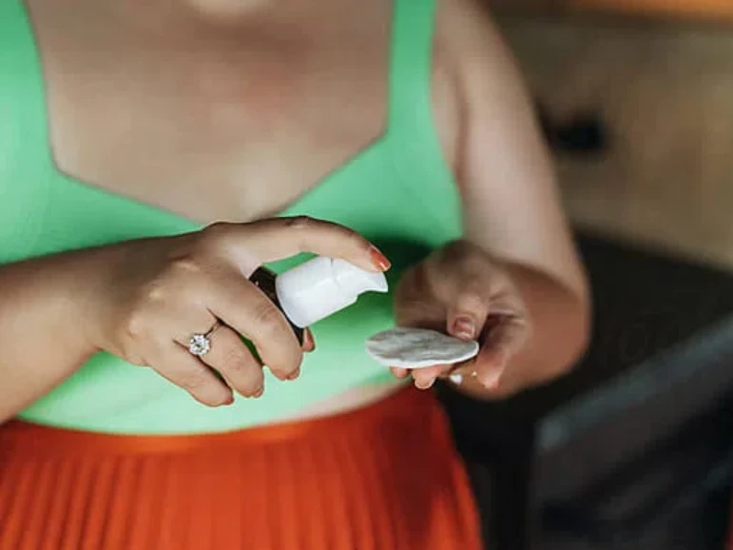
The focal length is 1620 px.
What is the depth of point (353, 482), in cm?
89.5
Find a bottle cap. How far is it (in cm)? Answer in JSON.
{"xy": [323, 288], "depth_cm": 76.6}
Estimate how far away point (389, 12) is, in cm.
91.8
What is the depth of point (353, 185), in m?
0.883
